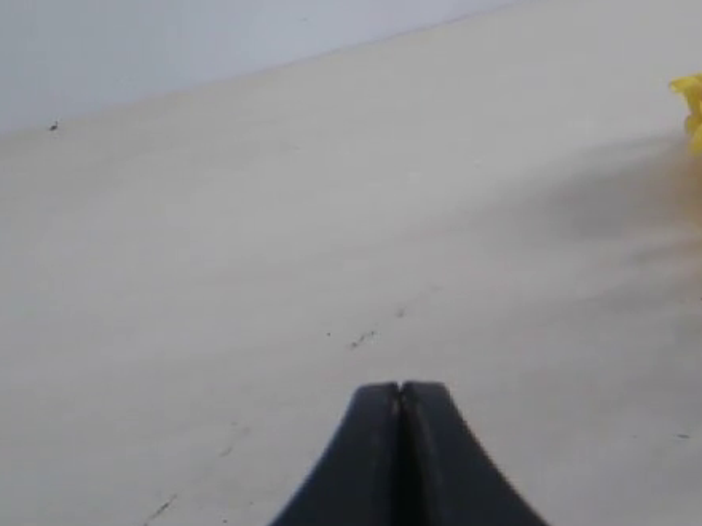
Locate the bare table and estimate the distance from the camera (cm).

<201, 284>, 43.8cm

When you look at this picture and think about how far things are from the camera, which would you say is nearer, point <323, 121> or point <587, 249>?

point <587, 249>

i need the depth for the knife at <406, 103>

I can't tell, because I don't see any knife.

